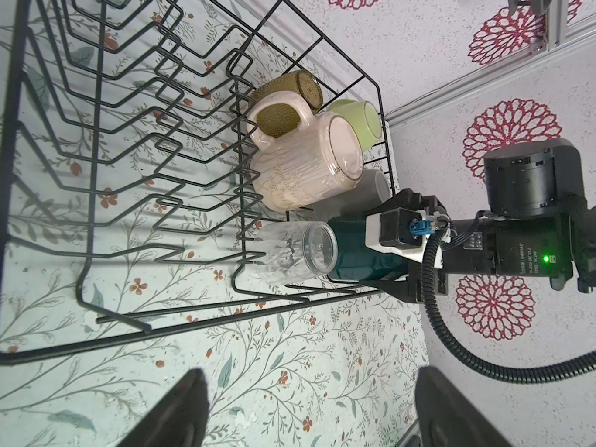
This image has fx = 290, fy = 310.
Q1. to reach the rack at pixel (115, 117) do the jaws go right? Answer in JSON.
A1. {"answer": false}

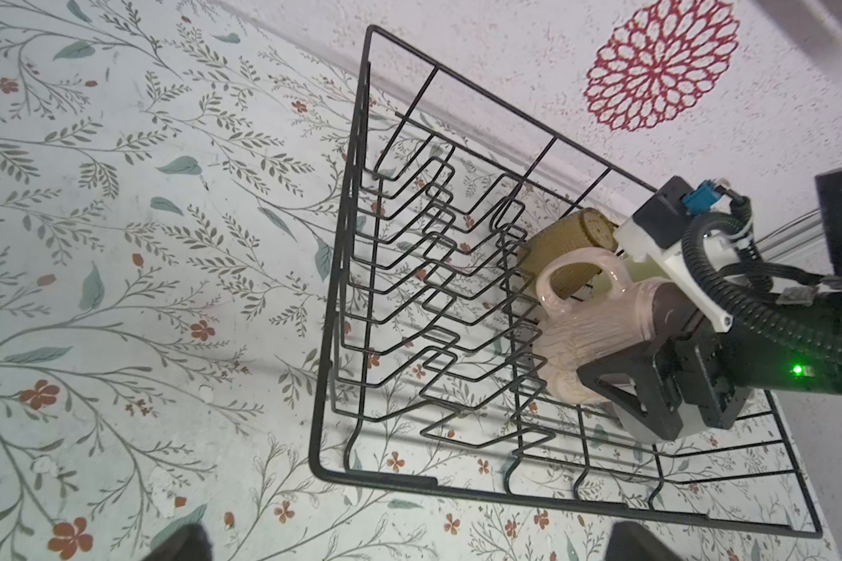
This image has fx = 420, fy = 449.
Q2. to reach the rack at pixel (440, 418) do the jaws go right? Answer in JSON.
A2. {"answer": true}

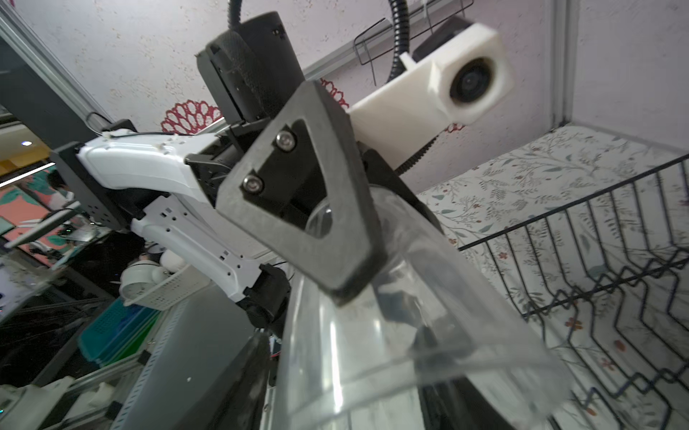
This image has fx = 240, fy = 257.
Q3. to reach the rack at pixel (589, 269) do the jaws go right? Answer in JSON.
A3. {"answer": true}

